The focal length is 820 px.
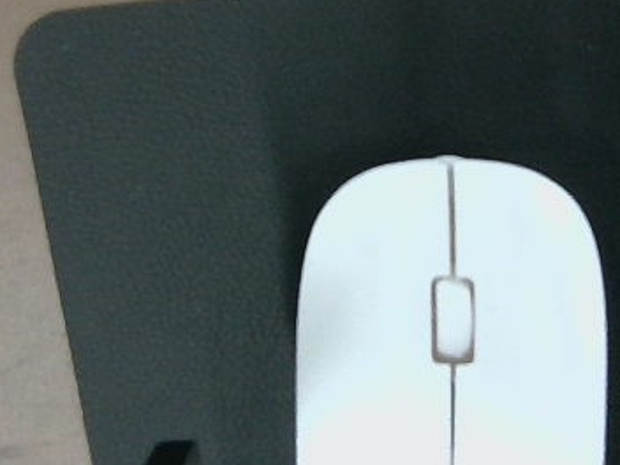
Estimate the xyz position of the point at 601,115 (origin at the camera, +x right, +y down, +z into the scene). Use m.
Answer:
(0.057, -0.023, 0.155)

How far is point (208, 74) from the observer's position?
0.526 ft

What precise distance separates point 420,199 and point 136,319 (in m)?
0.067

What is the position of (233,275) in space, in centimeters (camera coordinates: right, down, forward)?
(-1.6, 0.9, 17.2)

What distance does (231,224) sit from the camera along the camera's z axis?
16.9 cm

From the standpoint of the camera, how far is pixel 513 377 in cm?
15.2

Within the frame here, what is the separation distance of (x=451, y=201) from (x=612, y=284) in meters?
0.043

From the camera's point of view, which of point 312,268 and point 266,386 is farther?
point 266,386

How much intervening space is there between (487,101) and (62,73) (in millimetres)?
83

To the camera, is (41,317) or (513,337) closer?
(513,337)

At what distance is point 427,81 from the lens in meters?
0.157

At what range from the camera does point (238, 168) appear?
0.165m

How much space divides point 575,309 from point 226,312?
0.071m

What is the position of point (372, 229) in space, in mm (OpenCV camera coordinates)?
(12, 0, 151)

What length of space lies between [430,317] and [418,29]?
0.180 feet

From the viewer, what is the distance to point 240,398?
180 mm

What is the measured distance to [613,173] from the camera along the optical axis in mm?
158

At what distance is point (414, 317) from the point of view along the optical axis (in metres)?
0.151

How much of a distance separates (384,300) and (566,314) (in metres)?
0.033

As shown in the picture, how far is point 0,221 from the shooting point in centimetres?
17.3

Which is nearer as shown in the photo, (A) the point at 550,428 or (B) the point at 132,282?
(A) the point at 550,428
